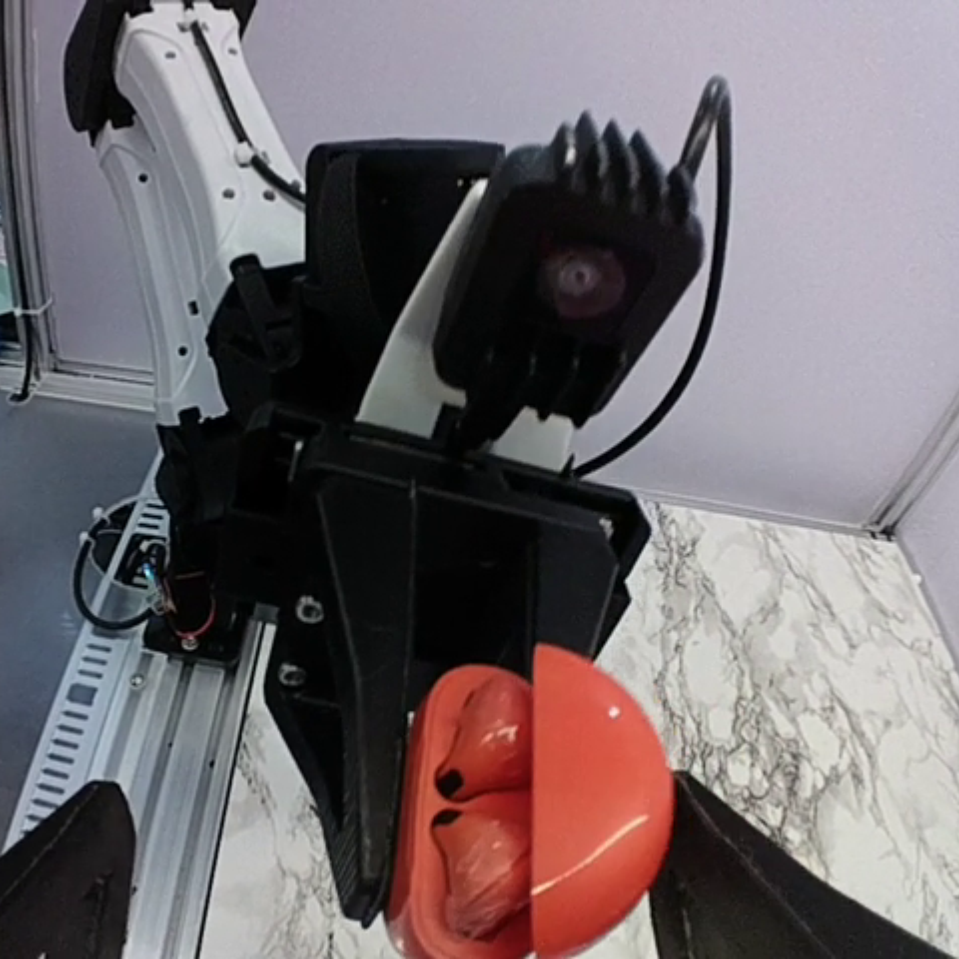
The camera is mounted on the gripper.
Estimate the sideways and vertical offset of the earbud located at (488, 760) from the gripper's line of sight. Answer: 13 millimetres to the right, 13 millimetres up.
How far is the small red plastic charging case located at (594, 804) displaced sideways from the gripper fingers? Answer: 25 millimetres to the right.
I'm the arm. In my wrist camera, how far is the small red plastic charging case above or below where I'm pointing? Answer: 18 millimetres up.
